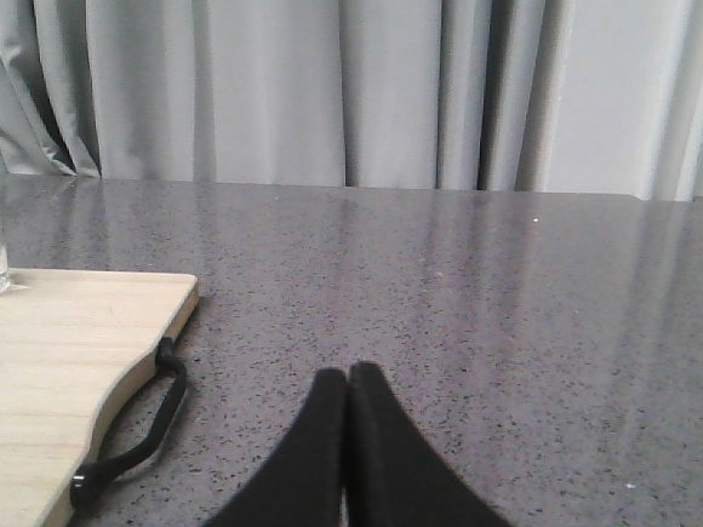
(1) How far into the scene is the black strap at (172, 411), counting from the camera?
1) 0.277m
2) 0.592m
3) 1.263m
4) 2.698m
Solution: 1
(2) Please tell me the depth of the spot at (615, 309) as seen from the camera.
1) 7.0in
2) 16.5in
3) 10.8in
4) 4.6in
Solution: 2
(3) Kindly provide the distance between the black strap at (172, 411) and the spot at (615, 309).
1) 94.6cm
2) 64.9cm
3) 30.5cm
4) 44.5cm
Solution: 3
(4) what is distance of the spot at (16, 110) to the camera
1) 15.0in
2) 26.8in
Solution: 2
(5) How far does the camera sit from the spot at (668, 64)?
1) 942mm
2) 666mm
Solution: 2
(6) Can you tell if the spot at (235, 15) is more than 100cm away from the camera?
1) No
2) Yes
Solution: 1
